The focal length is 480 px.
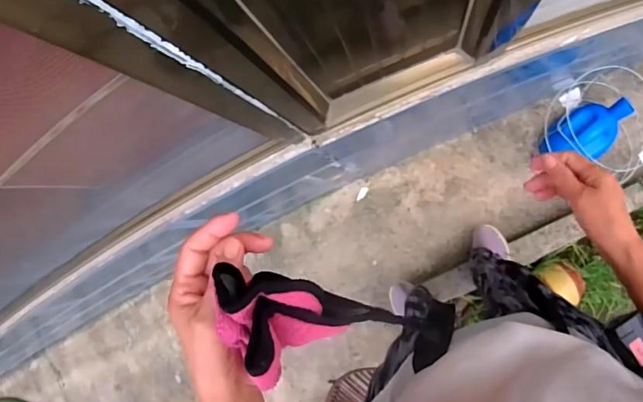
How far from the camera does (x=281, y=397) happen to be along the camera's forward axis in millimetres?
1444

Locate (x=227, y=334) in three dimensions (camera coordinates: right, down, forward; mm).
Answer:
(-63, 83, 296)

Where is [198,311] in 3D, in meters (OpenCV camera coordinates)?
(-0.085, 0.072, 0.309)

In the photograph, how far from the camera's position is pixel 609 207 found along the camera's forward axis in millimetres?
366

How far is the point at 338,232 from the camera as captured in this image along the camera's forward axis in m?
1.422

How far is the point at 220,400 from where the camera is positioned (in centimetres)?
31.3

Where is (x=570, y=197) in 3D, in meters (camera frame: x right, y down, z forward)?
(0.228, -0.007, 0.398)

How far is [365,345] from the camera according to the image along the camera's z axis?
1394mm

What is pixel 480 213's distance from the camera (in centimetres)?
133.0

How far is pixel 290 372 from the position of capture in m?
1.460

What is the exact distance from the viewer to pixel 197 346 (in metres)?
0.306

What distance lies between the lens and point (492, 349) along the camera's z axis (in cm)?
34.6
